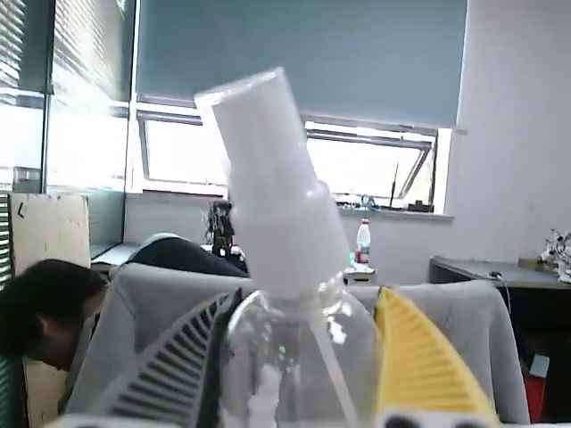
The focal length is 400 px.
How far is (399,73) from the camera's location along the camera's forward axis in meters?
2.846

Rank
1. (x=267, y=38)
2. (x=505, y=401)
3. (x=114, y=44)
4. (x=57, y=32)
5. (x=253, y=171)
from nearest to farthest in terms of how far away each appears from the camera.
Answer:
(x=253, y=171) → (x=505, y=401) → (x=57, y=32) → (x=114, y=44) → (x=267, y=38)

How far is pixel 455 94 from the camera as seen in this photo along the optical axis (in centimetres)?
292.7

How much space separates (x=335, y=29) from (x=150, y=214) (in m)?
1.724

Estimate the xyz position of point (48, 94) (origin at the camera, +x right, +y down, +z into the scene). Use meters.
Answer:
(-0.740, -0.376, 1.259)

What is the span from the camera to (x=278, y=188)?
0.383ft

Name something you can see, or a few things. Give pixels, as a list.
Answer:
- clear bottle (286, 366)

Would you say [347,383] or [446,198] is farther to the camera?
[446,198]

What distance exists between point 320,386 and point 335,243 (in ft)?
0.145

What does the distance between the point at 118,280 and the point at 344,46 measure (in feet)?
8.758

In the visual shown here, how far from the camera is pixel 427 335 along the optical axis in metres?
0.127

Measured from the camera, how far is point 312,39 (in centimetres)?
270.5

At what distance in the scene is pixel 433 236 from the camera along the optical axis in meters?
3.055

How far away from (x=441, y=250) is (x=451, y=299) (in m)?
2.740

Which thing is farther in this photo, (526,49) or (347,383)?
(526,49)

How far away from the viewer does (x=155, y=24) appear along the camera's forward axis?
96.46 inches

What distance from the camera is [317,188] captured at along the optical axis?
12.1 centimetres

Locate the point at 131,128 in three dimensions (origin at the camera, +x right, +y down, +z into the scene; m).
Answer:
(-0.870, -0.489, 2.273)
